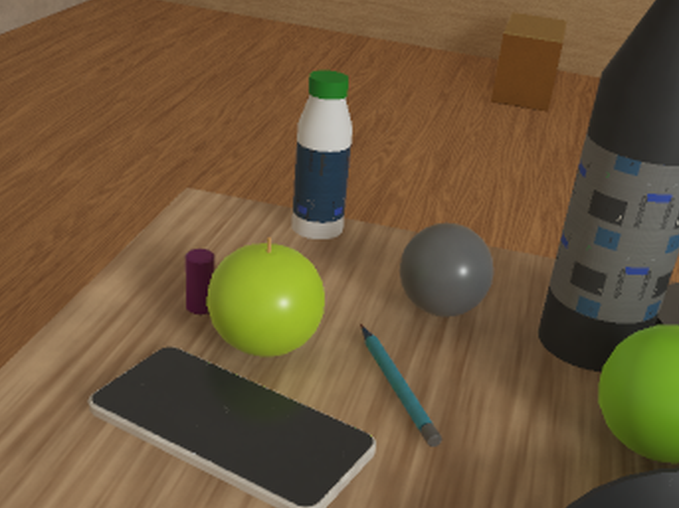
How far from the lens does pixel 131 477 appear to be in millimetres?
476

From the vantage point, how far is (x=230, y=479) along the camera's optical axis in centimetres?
47.3

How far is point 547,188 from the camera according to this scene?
108.72 inches

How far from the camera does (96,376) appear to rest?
0.55m

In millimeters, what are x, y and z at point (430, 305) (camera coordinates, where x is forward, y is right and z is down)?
(623, 63, 36)

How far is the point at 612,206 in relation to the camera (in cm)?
55.3

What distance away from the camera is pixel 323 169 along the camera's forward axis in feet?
2.33

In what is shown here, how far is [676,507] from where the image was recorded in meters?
0.45

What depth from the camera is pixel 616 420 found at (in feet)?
1.66

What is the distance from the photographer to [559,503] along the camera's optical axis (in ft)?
1.59
